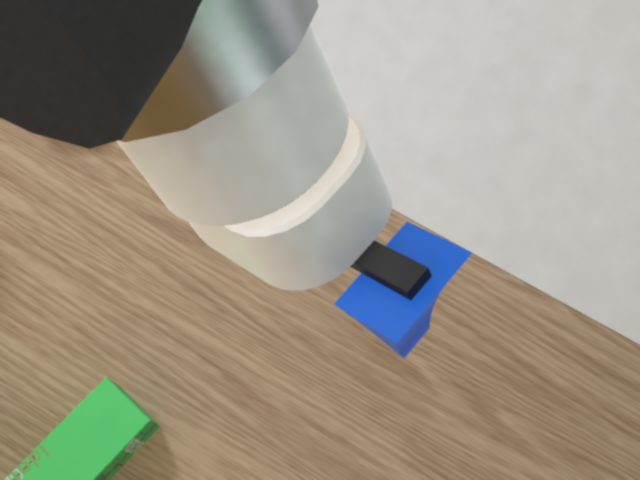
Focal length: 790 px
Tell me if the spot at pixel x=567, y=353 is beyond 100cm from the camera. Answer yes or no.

no

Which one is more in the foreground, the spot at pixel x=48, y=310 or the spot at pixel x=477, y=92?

Looks like the spot at pixel x=48, y=310.

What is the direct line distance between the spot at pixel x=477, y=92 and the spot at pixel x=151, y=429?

Just about 121.5cm.

